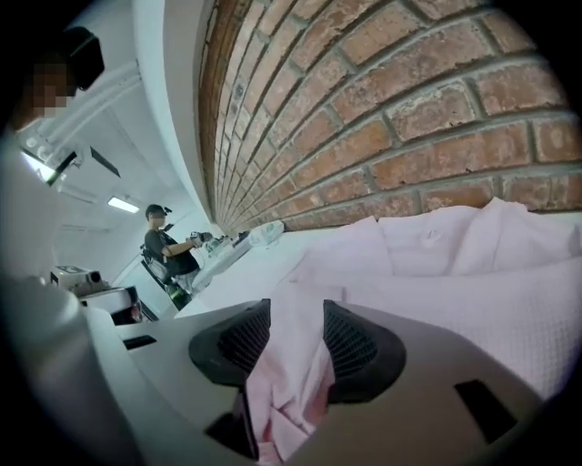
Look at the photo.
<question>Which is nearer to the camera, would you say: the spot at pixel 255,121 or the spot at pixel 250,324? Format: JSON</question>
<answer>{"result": "spot at pixel 250,324"}</answer>
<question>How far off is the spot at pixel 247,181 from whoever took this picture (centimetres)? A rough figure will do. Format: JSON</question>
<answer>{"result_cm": 53}</answer>
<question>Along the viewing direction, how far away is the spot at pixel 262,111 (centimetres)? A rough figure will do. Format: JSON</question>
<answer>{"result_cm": 25}</answer>
